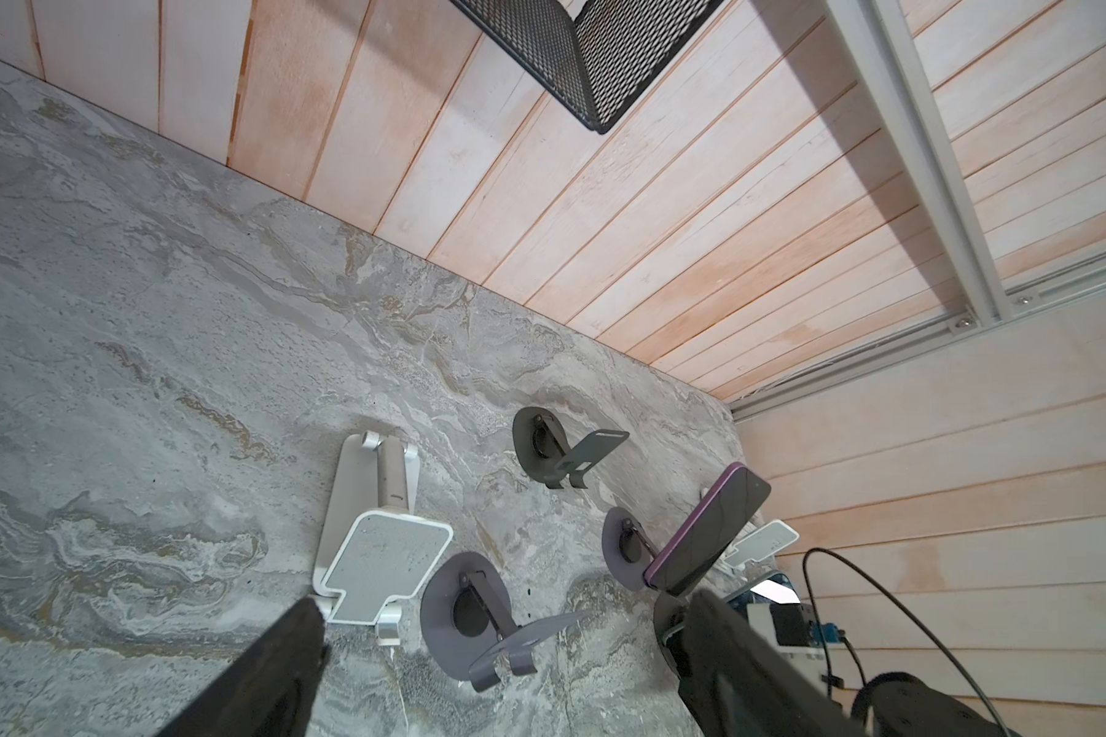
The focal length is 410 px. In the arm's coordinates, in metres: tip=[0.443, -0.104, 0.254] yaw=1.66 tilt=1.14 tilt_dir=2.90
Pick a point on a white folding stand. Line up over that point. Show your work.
White folding stand: pixel (383, 548)
Spot straight below the gripper: (274, 648)
Offset right in the image ≈ 0.037 m
Offset up in the image ≈ 0.049 m
Image right, in the arm's axes = (cos(yaw), sin(yaw)) = (cos(1.66), sin(1.66)) = (-0.089, 0.996)
Image up, in the arm's axes = (-sin(yaw), cos(yaw)) = (-0.996, -0.089)
Move = offset right × image right + offset up × image up = 0.037 × (-0.089, 0.996) + 0.049 × (-0.996, -0.089) = (-0.052, 0.032) m
Target = tip + move = (0.443, -0.104) + (-0.052, 0.032) = (0.391, -0.072) m
Length of the move = √((-0.052)² + 0.032²) = 0.061 m
Lined up before moving (within 0.02 m)? 0.061 ≥ 0.02, so no
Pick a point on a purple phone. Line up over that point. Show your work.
Purple phone: pixel (739, 492)
Spot straight below the gripper: (274, 648)
Offset right in the image ≈ 0.359 m
Offset up in the image ≈ 0.122 m
Image right, in the arm's axes = (cos(yaw), sin(yaw)) = (cos(1.66), sin(1.66)) = (-0.089, 0.996)
Image up, in the arm's axes = (-sin(yaw), cos(yaw)) = (-0.996, -0.089)
Move = offset right × image right + offset up × image up = 0.359 × (-0.089, 0.996) + 0.122 × (-0.996, -0.089) = (-0.153, 0.347) m
Target = tip + move = (0.443, -0.104) + (-0.153, 0.347) = (0.290, 0.243) m
Length of the move = √((-0.153)² + 0.347²) = 0.379 m
Lined up before moving (within 0.02 m)? 0.379 ≥ 0.02, so no
